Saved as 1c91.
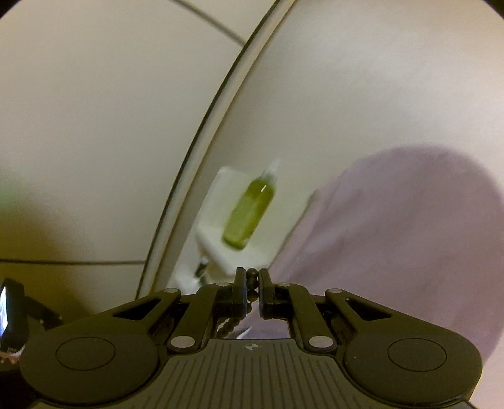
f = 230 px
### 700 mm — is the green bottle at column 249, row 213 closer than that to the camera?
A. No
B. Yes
B. Yes

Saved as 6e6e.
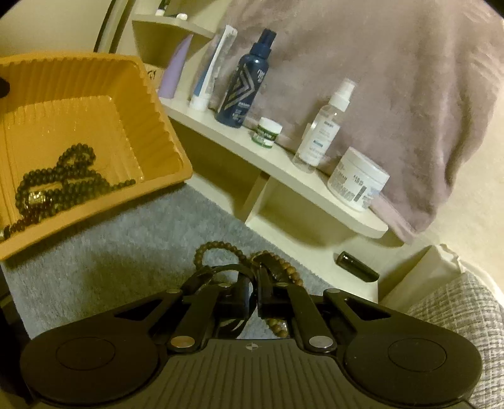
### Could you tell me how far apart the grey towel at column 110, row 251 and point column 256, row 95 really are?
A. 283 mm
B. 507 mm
A. 283 mm

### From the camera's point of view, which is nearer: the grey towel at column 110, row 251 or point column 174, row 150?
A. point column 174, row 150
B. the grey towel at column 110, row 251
B. the grey towel at column 110, row 251

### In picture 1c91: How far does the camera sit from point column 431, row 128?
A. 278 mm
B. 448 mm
A. 278 mm

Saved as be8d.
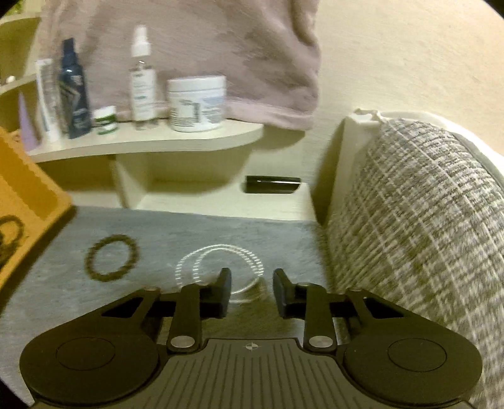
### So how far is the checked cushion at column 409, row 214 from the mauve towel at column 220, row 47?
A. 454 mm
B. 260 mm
B. 260 mm

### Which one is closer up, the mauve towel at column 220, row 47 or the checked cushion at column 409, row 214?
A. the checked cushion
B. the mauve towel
A. the checked cushion

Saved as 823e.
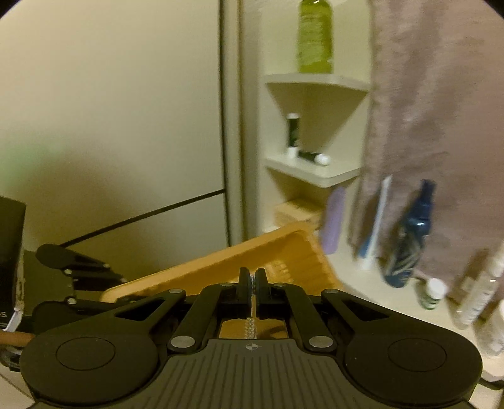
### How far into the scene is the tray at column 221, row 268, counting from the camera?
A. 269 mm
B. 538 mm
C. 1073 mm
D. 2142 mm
A. 269 mm

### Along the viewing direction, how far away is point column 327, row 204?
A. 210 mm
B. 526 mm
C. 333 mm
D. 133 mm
C. 333 mm

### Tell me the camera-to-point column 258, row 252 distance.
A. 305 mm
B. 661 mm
A. 305 mm

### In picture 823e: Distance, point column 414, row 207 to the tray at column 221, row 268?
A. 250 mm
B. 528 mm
A. 250 mm

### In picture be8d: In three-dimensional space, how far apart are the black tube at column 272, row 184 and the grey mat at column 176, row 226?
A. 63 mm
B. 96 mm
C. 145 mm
C. 145 mm

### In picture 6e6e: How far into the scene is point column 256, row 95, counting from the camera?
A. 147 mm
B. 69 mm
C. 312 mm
C. 312 mm

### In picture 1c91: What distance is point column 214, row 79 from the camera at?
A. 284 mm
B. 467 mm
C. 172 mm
B. 467 mm

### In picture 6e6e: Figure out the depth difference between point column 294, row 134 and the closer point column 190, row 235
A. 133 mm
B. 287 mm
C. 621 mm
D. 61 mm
D. 61 mm

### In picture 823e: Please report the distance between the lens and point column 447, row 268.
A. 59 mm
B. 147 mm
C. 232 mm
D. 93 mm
C. 232 mm

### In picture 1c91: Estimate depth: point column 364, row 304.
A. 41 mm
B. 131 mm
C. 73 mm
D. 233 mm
C. 73 mm

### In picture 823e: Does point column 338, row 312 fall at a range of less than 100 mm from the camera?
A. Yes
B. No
A. Yes

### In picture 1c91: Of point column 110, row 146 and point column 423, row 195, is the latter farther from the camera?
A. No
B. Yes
A. No

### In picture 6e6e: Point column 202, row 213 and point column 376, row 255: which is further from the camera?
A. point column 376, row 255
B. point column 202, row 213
A. point column 376, row 255

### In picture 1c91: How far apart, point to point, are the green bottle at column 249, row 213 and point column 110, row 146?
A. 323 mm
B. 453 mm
A. 323 mm

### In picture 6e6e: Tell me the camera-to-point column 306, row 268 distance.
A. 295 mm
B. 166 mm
A. 295 mm

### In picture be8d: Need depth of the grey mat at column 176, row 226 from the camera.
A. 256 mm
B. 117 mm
A. 256 mm

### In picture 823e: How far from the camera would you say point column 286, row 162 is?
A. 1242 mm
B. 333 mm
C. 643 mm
B. 333 mm

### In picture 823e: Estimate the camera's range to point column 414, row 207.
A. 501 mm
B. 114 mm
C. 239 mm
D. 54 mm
C. 239 mm

